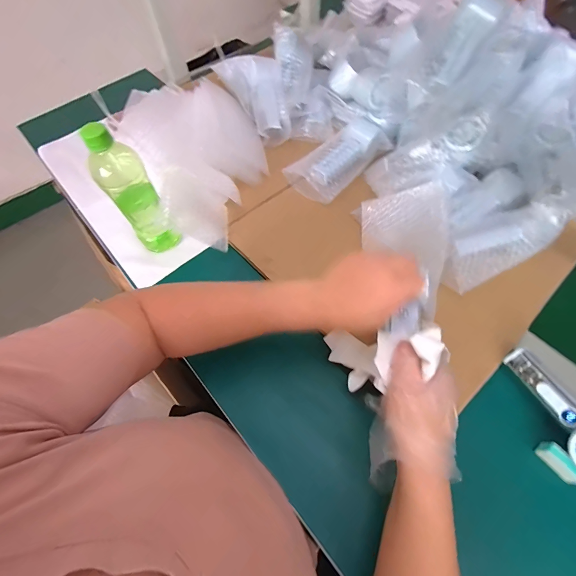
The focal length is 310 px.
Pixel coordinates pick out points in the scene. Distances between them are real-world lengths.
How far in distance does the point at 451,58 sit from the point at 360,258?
0.438 meters

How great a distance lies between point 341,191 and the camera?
0.551 metres

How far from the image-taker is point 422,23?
0.521 m

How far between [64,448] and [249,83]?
26.71 inches

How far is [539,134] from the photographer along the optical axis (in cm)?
49.2

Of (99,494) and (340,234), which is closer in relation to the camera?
(99,494)

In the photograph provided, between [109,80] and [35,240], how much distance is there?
99.5 centimetres

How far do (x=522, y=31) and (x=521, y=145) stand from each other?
17.6cm

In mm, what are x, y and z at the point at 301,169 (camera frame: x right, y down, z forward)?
(24, -214, 564)

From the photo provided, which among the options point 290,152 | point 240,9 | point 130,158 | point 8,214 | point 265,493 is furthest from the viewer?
point 8,214

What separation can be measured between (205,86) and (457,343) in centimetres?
60.9

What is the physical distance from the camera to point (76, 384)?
0.241m

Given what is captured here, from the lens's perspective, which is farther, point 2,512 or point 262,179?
point 262,179

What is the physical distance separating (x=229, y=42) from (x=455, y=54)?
912mm

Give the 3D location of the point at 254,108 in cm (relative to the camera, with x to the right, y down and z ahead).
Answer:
(-6.9, -36.4, 63.2)

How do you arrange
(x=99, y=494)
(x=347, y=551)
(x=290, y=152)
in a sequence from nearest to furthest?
(x=99, y=494) < (x=347, y=551) < (x=290, y=152)

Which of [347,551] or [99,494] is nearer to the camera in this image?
[99,494]

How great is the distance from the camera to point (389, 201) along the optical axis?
465 mm

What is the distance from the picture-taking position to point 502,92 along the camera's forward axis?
51.5 centimetres

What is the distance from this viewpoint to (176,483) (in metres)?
0.221

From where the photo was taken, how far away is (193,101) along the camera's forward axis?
0.560m

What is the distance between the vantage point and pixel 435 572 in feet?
0.861

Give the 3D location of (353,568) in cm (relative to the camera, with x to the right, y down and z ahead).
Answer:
(6.6, 28.4, 31.5)
